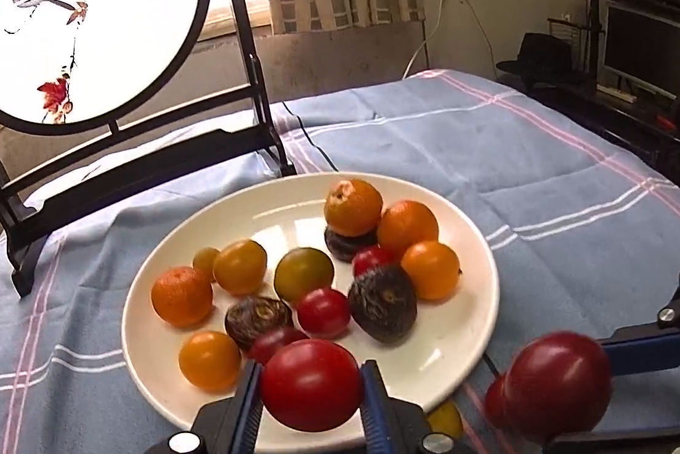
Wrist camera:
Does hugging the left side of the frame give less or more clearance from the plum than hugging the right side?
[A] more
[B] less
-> A
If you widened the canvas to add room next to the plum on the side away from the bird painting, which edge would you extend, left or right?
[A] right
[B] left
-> A
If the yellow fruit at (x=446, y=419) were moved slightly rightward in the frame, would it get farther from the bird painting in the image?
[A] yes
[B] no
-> A
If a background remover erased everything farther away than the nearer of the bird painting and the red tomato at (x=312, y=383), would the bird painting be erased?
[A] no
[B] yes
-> B
